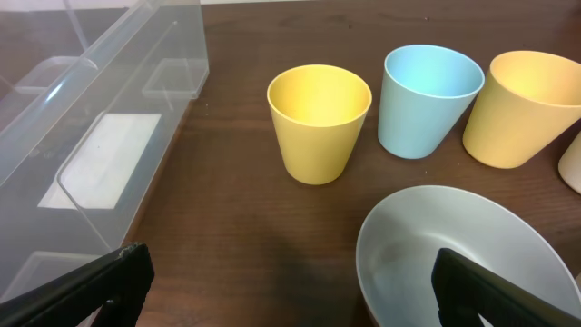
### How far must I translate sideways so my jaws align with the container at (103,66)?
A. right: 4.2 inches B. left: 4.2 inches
B

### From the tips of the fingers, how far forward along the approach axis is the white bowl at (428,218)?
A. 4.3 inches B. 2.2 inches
A

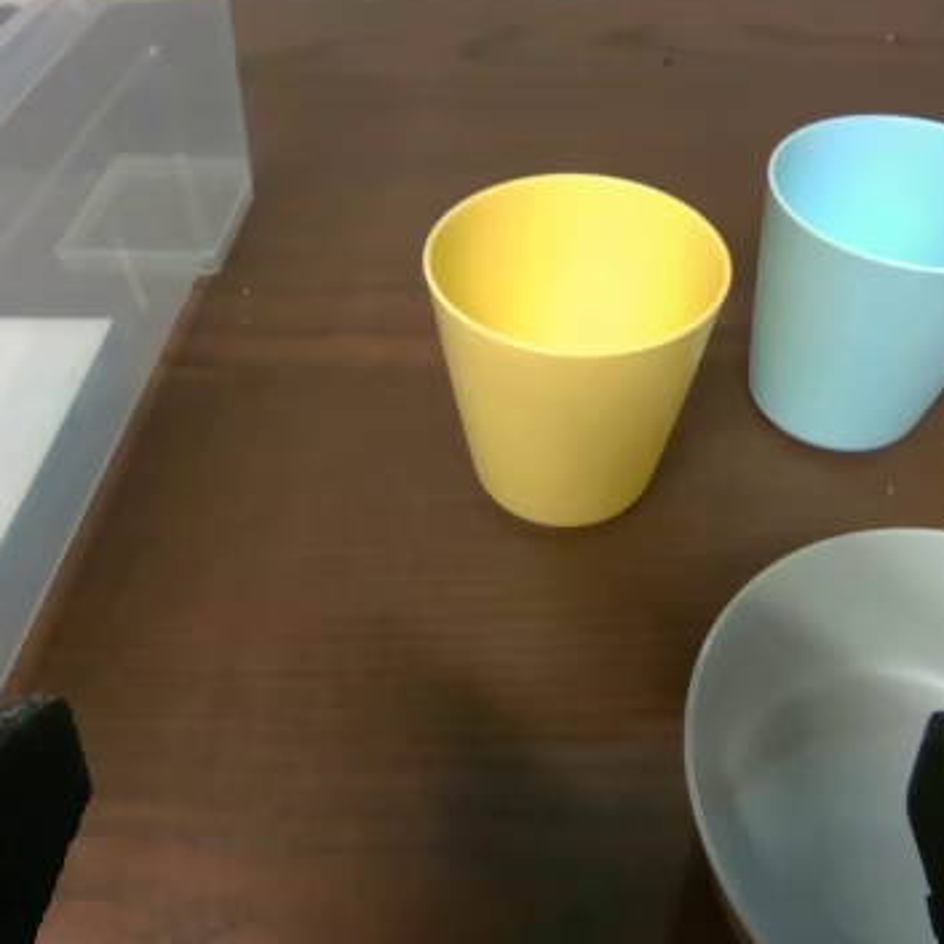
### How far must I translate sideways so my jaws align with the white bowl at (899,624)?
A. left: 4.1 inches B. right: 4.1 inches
B

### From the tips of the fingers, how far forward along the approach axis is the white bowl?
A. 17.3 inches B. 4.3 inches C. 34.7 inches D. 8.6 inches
B

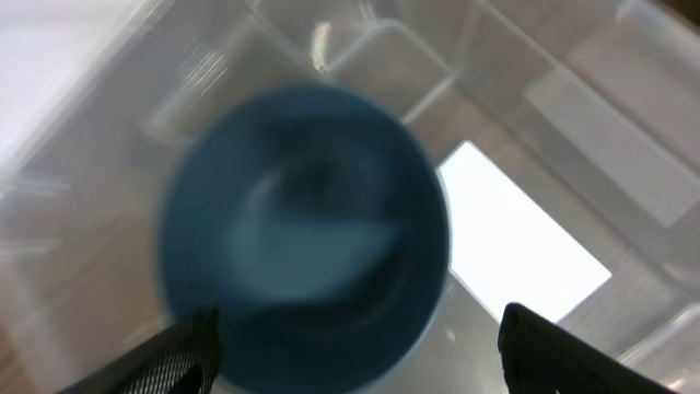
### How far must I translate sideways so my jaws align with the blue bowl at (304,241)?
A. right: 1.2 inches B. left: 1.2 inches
B

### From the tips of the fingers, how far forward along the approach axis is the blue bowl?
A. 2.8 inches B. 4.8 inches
B

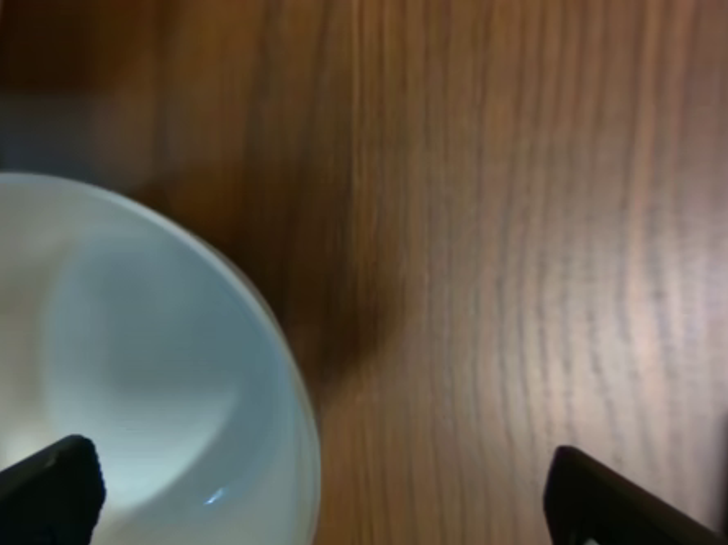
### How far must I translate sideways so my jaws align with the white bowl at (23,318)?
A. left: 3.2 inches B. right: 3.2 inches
A

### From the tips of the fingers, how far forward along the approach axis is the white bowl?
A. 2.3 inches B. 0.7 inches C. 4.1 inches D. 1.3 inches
A

